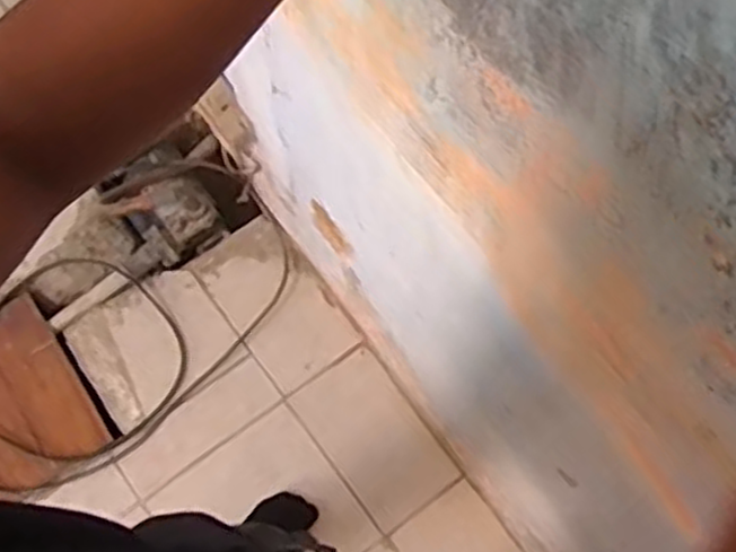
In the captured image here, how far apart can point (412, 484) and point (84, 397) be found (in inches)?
24.09

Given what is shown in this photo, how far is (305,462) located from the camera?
1527 millimetres

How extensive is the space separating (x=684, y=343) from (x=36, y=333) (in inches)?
53.57

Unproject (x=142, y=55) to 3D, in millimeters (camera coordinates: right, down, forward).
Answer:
(-94, -92, 373)

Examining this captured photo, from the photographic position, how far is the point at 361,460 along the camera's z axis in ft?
4.99

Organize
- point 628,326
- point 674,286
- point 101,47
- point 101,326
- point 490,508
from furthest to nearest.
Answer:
point 101,326, point 490,508, point 628,326, point 674,286, point 101,47

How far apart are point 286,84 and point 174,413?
76.1cm

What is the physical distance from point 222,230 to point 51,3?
128.5cm

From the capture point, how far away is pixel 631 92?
395 mm

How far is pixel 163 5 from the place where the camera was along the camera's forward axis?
0.36 meters

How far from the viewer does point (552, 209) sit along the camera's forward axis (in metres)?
0.56

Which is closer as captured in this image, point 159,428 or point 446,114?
point 446,114

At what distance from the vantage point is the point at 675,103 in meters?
0.37

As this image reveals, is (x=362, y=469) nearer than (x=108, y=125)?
No

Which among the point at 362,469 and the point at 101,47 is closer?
the point at 101,47

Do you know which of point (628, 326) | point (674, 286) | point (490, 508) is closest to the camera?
point (674, 286)

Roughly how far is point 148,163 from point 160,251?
0.581ft

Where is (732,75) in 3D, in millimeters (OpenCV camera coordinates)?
(138, -76, 325)

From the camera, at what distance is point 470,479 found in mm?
1478

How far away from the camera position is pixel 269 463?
5.013 feet

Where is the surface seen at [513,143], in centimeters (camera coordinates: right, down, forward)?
(9.1, -8.2, 54.2)

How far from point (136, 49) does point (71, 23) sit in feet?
0.09

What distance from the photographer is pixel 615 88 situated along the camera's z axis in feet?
1.33
